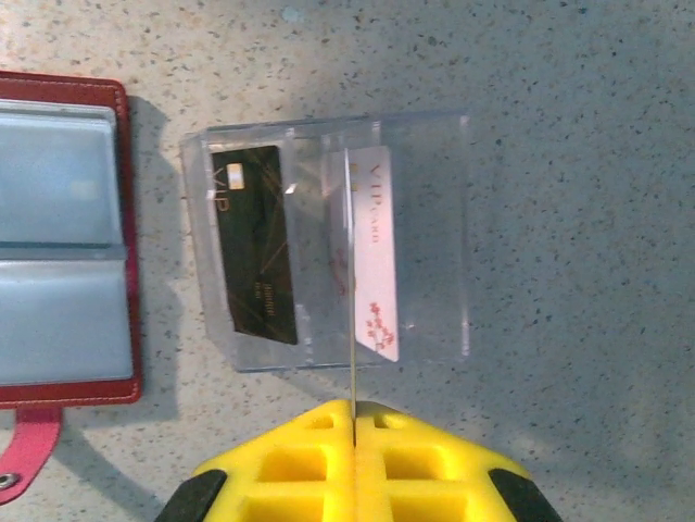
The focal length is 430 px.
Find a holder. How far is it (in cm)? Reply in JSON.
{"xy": [65, 238], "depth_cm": 19.5}
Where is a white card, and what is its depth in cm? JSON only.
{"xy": [378, 257], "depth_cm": 16.8}
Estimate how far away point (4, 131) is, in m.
0.182
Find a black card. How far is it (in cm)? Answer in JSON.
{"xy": [255, 245], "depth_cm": 18.5}
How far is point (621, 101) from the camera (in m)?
0.236
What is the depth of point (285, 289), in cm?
18.1
